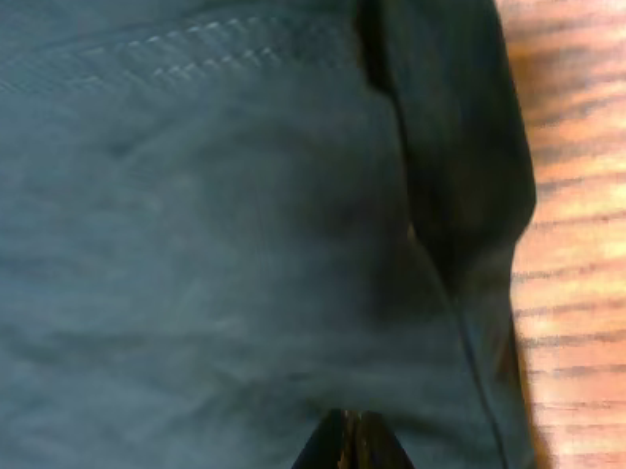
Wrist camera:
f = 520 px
Q1. What's the range from the camera to point x=238, y=407?
A. 154 millimetres
B. 218 millimetres
C. 437 millimetres
D. 309 millimetres
A1. A

Q2. distance from point x=238, y=407 to the black cloth at x=135, y=221?
A. 28 millimetres
B. 62 millimetres
A2. B

Q3. For the log: distance between point x=286, y=214 and point x=311, y=141 (mm)? Roughly is fine.
A3. 19 millimetres

Q4. how far point x=61, y=140 from point x=612, y=35
A. 134 millimetres
B. 198 millimetres
C. 90 millimetres
D. 294 millimetres
A4. A

